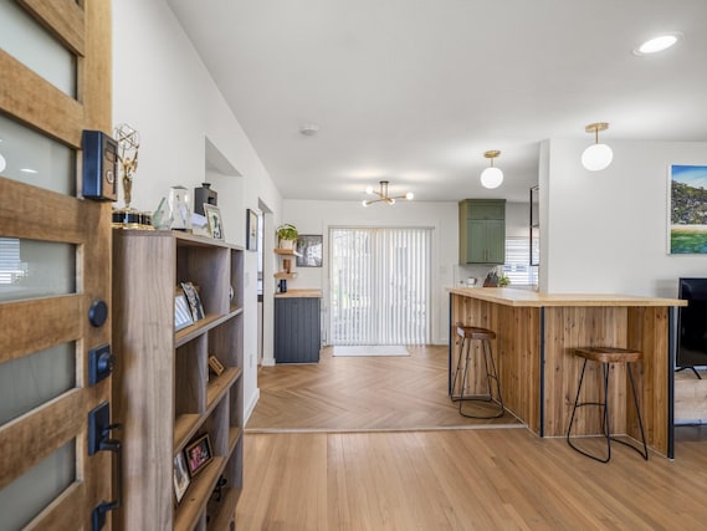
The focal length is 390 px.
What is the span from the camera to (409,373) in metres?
4.74

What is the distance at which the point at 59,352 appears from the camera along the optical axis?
82 centimetres

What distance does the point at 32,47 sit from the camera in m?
0.74

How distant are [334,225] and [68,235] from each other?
18.7 feet

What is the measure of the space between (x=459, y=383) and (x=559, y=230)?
66.6 inches

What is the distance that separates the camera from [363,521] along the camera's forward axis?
1.97 m

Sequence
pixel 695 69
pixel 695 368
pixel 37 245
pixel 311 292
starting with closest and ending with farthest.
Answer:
pixel 37 245, pixel 695 69, pixel 695 368, pixel 311 292

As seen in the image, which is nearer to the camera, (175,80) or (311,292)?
(175,80)

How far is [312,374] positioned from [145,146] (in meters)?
3.65

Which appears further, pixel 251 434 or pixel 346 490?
pixel 251 434

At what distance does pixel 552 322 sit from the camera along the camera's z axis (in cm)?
305

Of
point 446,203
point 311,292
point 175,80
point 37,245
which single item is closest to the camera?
point 37,245

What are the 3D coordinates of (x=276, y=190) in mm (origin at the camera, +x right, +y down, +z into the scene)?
(-1091, -1053, 5517)

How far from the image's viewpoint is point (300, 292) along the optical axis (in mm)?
5542

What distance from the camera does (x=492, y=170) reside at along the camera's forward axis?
3.43m

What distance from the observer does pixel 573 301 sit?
2.73 meters

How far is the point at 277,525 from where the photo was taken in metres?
1.94

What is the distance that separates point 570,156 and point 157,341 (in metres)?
3.60

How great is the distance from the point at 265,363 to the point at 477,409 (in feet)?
9.06

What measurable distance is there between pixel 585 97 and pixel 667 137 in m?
1.41

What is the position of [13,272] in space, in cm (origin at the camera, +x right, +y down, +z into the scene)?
(-63, 1, 71)

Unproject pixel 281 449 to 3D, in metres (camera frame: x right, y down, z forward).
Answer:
(-0.51, 1.29, 2.74)
